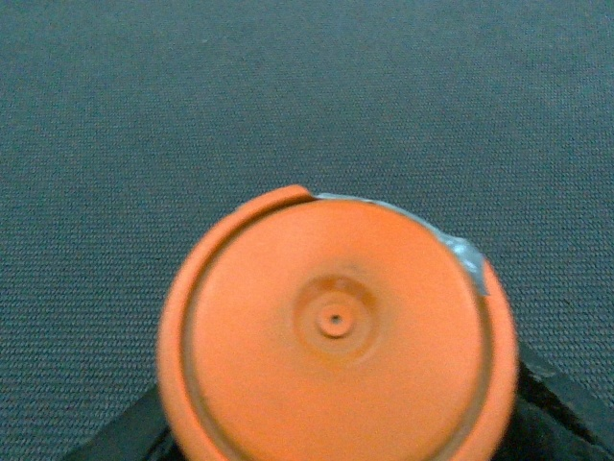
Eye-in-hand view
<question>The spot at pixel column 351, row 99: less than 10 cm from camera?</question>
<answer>No</answer>
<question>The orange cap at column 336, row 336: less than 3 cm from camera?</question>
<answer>No</answer>
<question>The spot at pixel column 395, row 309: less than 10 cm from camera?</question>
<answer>Yes</answer>
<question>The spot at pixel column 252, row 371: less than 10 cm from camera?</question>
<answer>Yes</answer>
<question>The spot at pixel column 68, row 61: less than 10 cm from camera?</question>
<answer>No</answer>
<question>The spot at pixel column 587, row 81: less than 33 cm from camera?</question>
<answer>Yes</answer>
